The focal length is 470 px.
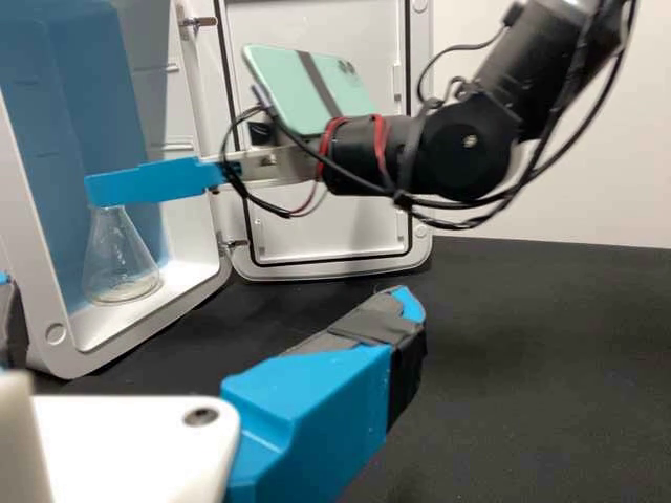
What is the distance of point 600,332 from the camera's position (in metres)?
0.461

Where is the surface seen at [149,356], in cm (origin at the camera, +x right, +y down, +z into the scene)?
(-18.6, 10.5, 47.8)

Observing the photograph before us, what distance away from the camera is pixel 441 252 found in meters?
0.702

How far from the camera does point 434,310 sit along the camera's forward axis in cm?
52.7

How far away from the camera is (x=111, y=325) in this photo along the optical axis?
48.1 centimetres

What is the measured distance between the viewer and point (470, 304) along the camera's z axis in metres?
0.534

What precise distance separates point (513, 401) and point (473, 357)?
6.6cm

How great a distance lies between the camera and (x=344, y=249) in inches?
24.58

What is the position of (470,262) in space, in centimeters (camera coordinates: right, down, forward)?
(19.1, 1.3, 65.5)

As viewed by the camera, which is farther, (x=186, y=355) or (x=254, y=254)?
(x=254, y=254)

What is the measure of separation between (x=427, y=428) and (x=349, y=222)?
1.030ft

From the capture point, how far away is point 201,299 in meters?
0.583

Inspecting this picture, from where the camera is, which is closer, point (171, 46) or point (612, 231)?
point (171, 46)

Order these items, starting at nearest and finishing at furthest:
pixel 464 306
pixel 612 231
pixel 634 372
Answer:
pixel 634 372 < pixel 464 306 < pixel 612 231

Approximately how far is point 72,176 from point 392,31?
0.453 meters

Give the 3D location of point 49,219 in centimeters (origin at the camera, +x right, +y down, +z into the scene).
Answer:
(-36.7, -4.4, 61.5)

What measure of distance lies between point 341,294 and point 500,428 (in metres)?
0.271

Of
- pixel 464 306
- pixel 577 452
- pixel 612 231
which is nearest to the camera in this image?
pixel 577 452

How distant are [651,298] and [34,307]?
1.995ft

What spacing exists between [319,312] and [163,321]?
0.569 feet

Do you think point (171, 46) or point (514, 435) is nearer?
point (514, 435)

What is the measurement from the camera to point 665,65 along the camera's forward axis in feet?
1.955

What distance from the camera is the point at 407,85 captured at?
0.551m
